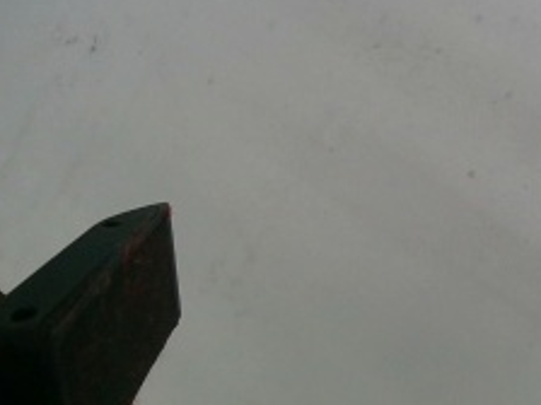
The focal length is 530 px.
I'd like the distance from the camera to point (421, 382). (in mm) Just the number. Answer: 236
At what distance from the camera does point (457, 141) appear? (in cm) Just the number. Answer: 24.1
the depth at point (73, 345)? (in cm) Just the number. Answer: 6.7
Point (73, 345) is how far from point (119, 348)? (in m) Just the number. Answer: 0.012
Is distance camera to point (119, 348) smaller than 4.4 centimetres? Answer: no
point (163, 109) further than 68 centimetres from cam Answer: no
